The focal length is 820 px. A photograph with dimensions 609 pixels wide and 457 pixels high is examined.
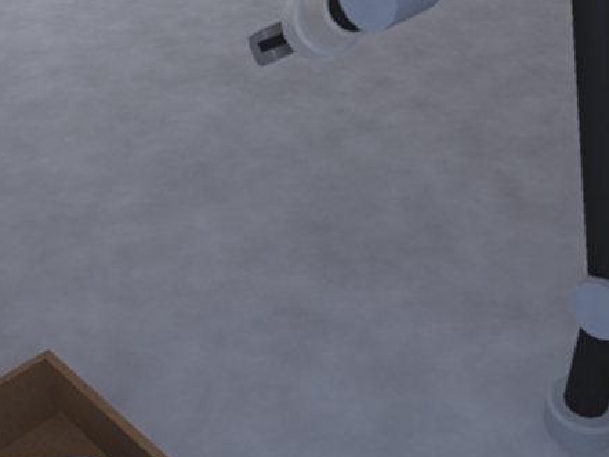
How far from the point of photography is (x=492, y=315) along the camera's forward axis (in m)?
0.895

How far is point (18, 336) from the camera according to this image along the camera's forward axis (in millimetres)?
896

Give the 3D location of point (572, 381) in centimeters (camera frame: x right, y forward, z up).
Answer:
(24.3, 72.6, -13.9)

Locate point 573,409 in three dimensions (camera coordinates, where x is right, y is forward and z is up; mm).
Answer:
(248, 737, -167)

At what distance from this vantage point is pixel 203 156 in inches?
45.95

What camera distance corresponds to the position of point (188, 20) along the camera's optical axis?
1547mm

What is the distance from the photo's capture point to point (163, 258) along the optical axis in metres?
0.990

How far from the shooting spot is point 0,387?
744 millimetres

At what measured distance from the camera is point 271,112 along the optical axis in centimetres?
126.4

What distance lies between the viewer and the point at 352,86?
133.0 centimetres

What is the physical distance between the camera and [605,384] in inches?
27.83

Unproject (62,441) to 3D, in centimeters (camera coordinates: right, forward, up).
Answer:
(-21.7, 78.2, -19.2)
